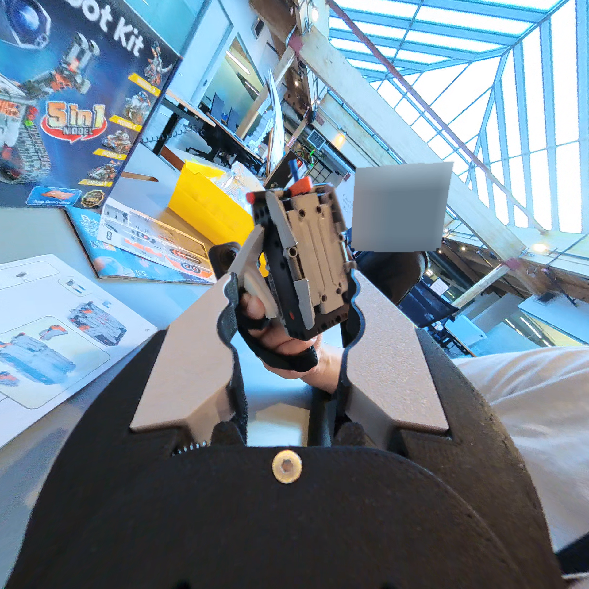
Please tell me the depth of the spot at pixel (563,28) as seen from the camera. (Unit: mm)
Roughly 3862 mm.
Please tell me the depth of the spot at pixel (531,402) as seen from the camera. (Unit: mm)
Roughly 286 mm.
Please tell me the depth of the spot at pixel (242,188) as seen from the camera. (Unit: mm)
Roughly 595 mm.
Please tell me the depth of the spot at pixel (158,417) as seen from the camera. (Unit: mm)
Roughly 63 mm.
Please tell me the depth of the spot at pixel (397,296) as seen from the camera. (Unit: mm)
Roughly 1116 mm.
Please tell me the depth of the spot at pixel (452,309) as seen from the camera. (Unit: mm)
Roughly 1250 mm.
